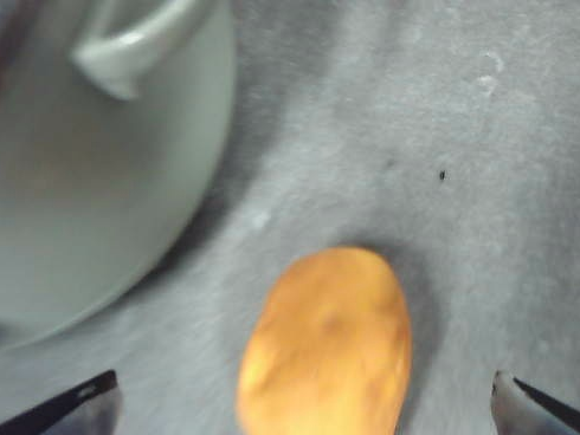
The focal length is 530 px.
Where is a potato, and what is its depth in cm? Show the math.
Position in the image: (324, 375)
Edges: (244, 354), (402, 399)
Size in the image = √((402 - 244)² + (399 - 354)²) = 164 px
Physical size ≈ 5.9 cm
Distance from the camera = focal length × physical size / size in the image = 530 × 5.9 / 164 = 19.1 cm
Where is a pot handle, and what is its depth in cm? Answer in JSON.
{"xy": [114, 62], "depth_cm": 15.0}
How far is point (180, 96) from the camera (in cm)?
19.7
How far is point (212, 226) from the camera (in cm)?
26.3
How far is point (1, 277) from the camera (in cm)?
17.6
